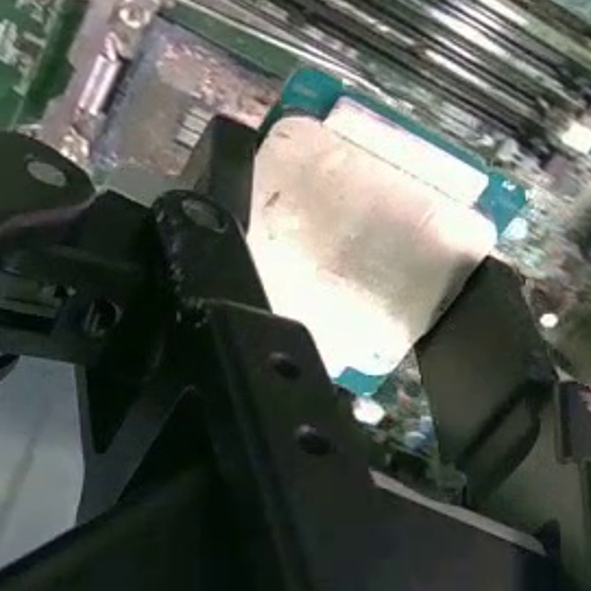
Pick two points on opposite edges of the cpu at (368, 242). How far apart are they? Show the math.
True span ≈ 4.2 cm
Edges: (254, 162), (448, 298)
Span in the image = sqrt((448 - 254)^2 + (298 - 162)^2) = 237 px
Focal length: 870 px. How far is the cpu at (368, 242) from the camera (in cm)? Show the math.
Depth = focal length * true span / span in the image = 870 * 4.2 / 237 = 15.4 cm
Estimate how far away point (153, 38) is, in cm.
23.9
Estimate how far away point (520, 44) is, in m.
0.238
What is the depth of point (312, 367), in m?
0.091
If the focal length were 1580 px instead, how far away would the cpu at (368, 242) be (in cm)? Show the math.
Depth = focal length * true span / span in the image = 1580 * 4.2 / 237 = 28.0 cm
